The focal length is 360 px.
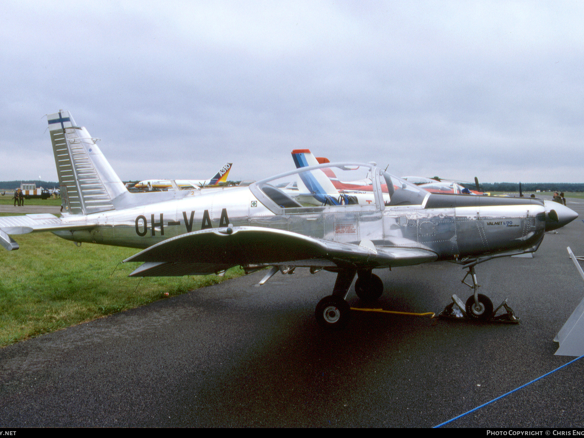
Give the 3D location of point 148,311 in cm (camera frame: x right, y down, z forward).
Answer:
(-216, 138, 529)

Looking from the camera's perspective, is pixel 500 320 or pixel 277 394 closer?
pixel 277 394

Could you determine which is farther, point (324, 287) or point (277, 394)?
point (324, 287)

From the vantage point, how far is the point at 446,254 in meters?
4.57

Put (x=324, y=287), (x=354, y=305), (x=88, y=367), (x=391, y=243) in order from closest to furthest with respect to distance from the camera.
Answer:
(x=88, y=367)
(x=391, y=243)
(x=354, y=305)
(x=324, y=287)

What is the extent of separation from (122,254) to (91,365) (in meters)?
6.88

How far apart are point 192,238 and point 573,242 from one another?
1466 cm

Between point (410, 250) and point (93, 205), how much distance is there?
498 cm

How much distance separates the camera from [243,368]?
136 inches

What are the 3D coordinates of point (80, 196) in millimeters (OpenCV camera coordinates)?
(-3558, -373, 5897)

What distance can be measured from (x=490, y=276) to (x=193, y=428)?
270 inches

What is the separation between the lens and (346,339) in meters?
4.14

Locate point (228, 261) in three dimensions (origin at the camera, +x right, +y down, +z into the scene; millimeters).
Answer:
(-653, 437, 3659)

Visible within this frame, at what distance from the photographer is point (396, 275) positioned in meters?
7.90

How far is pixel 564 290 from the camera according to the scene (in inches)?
241

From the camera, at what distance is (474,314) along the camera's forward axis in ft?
15.5

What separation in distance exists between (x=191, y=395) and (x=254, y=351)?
3.16ft

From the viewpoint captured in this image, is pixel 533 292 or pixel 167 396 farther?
pixel 533 292

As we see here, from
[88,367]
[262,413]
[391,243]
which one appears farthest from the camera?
[391,243]

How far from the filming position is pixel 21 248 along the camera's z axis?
10.2 metres

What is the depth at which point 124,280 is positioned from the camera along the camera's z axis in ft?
22.7

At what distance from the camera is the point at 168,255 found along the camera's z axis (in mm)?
3228

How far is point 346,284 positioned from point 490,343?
1.69 m
